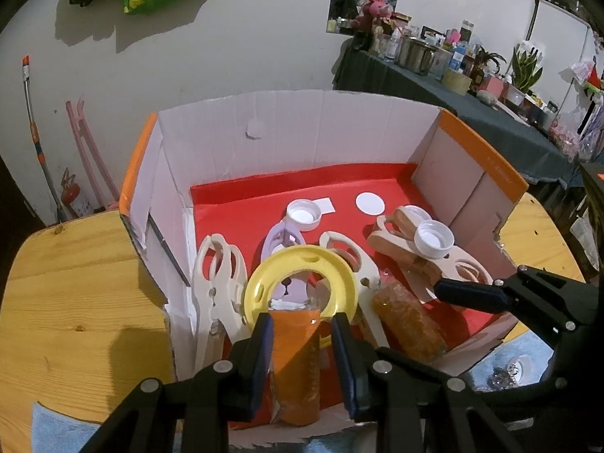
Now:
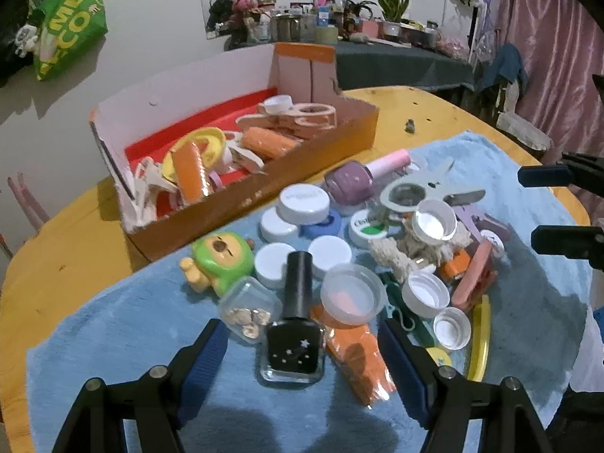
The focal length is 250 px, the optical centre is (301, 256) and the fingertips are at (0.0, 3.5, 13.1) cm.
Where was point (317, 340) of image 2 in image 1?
out of view
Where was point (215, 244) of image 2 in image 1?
out of view
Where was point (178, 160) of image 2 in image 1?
[281, 331]
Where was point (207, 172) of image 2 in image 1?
[319, 365]
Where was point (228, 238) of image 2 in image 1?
out of view
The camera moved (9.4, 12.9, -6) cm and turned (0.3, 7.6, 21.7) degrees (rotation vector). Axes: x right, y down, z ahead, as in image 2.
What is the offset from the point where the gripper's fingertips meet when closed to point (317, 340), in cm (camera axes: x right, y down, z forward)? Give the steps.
Same point in image 1: out of view, so can't triangulate
Estimated depth ≈ 12.6 cm
Right of the camera ≈ 0.8 cm
Down from the camera ≈ 4.4 cm
From the fingertips = (right, down, depth) - fingertips = (0.8, 4.4, 12.6) - (0.0, 3.5, 13.1) = (0.8, 0.9, -0.5) cm
Between the fingers? yes
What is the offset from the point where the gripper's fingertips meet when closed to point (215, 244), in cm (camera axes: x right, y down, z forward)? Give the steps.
Same point in image 1: out of view, so can't triangulate
Estimated depth ≈ 14.9 cm
Right of the camera ≈ -5.4 cm
Down from the camera ≈ -0.8 cm
From the fingertips = (right, down, depth) - fingertips = (-5.4, -0.8, 14.9) - (0.0, 3.5, 13.1) = (-5.4, -4.3, 1.8) cm
Between the fingers? no
